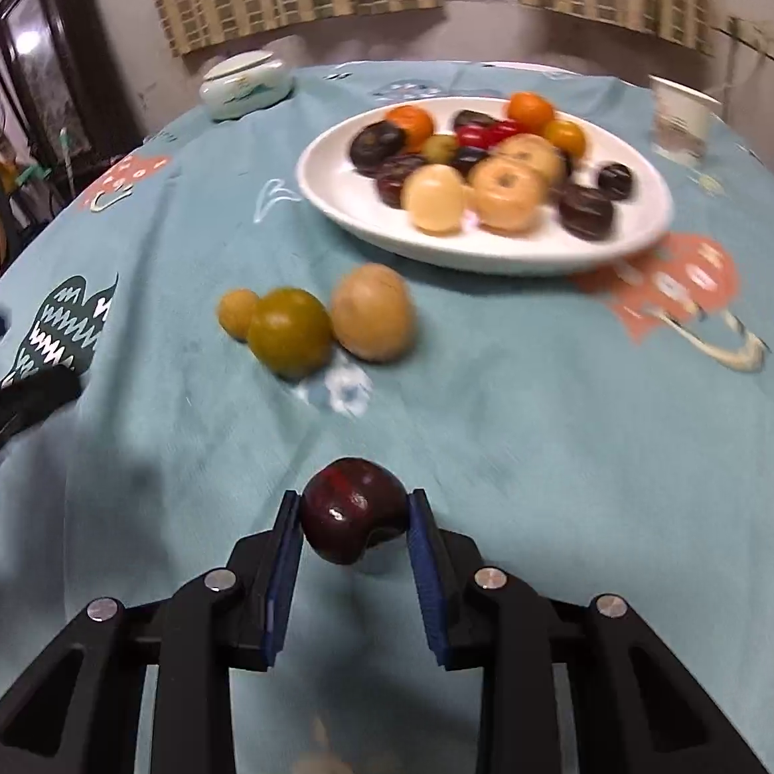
> Give your best guess for how wide the tan round fruit at (373, 311) is. Report lengths in mm. Don't use digits.
Thirty-five millimetres
> Now determine: the olive-yellow round fruit at (290, 331) or the small yellow round fruit at (238, 312), which is farther from the camera?
The small yellow round fruit
> In terms of depth, which comes first from the camera: the white oval plate or the pale green lidded ceramic jar?
The white oval plate
> Say the depth of the tan round fruit at (373, 311). Report lengths in mm. Don't use digits.
One hundred sixty-two millimetres
